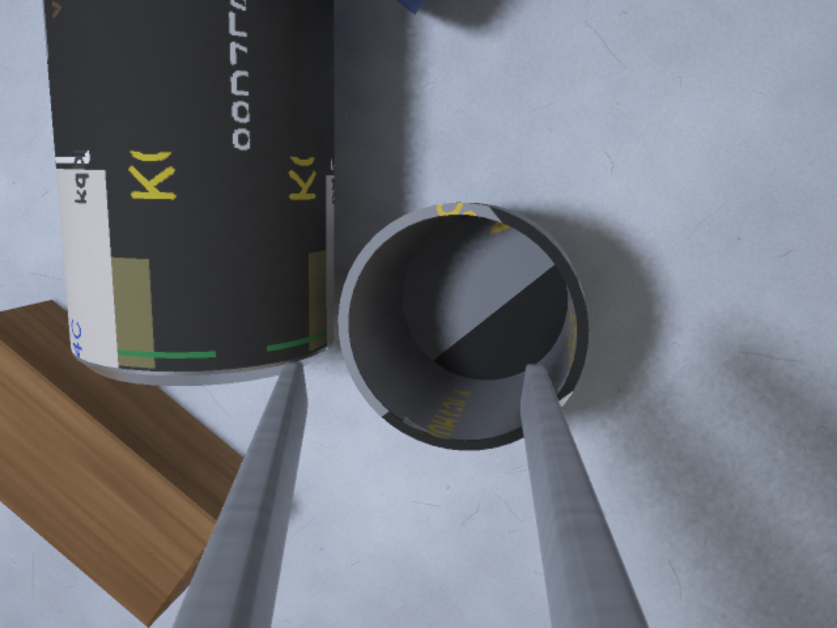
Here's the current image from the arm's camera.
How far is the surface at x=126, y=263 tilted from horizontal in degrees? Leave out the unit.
3
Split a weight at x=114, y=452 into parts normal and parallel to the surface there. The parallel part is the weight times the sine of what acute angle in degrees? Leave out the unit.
1
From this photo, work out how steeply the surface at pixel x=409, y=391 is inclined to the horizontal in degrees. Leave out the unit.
87
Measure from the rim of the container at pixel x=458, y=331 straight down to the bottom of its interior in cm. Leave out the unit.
4.6
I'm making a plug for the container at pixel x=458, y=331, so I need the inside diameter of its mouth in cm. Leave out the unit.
5.9
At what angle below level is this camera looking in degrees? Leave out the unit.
73
